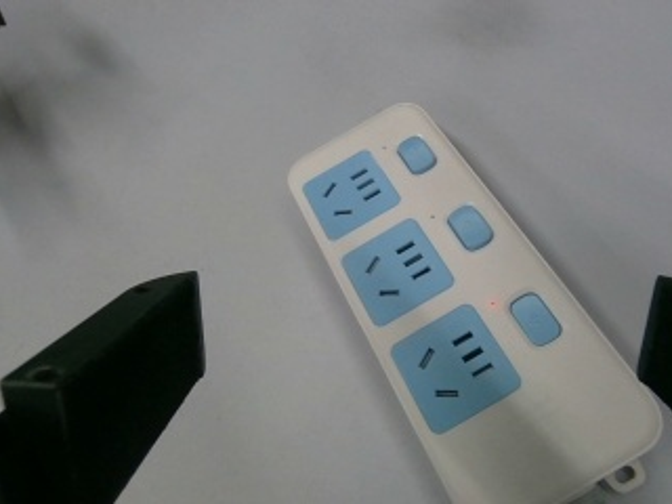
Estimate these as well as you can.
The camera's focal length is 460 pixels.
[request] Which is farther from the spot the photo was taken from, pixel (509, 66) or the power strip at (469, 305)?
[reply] pixel (509, 66)
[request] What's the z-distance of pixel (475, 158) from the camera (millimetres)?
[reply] about 217 millimetres
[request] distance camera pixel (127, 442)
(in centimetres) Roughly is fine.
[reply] about 7 centimetres
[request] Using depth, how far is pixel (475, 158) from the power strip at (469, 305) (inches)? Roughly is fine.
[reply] about 3 inches
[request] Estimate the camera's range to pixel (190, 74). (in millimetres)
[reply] about 311 millimetres
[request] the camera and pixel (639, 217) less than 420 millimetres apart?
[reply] yes
